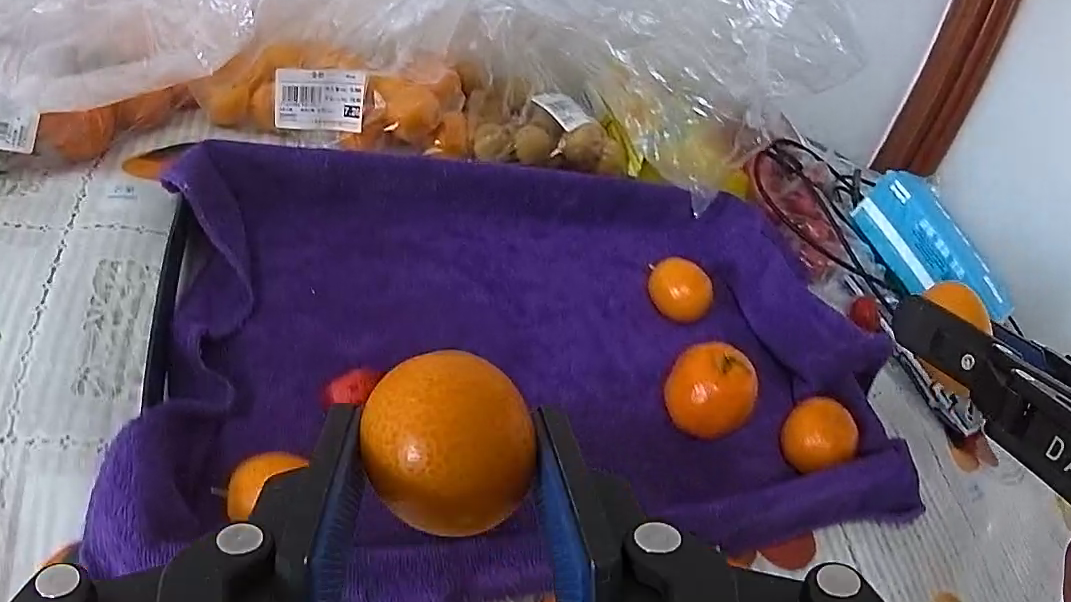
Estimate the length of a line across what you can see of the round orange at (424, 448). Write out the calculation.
Actual span: about 3.0 cm
Opposite edges: (362, 458), (535, 431)
Span in the image = sqrt((535 - 362)^2 + (458 - 431)^2) = 175 px
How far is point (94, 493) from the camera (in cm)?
15.6
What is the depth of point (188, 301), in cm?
23.3
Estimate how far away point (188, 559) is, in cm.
6.8
